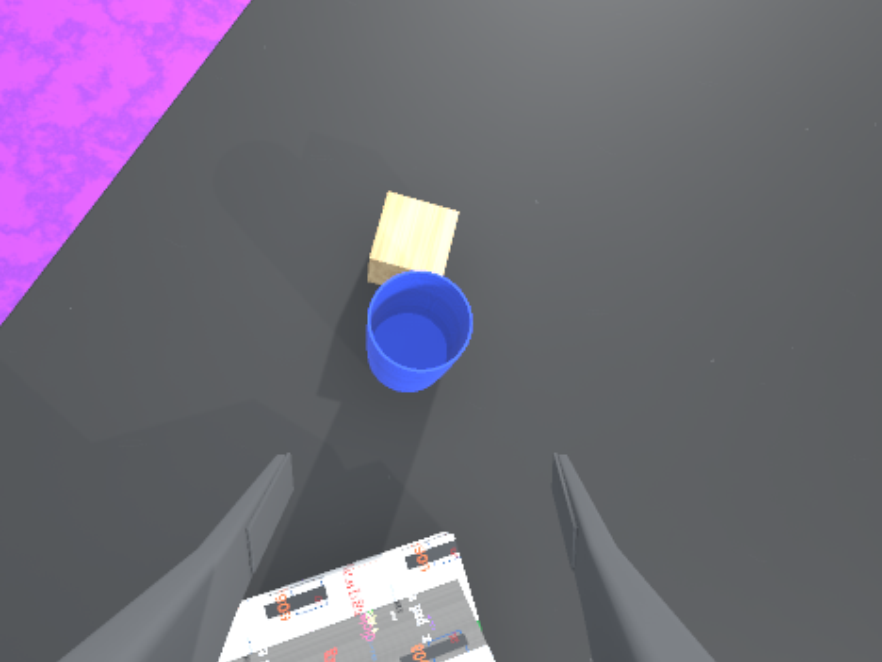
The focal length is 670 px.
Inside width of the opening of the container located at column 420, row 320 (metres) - 0.04m
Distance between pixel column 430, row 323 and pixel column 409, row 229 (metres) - 0.05m
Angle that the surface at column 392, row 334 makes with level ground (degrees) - 0°
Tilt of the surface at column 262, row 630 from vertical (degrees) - 90°
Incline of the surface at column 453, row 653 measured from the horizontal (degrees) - 56°
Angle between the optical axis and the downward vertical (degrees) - 16°
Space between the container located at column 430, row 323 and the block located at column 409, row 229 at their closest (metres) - 0.01m
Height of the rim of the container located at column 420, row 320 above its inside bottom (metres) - 0.06m
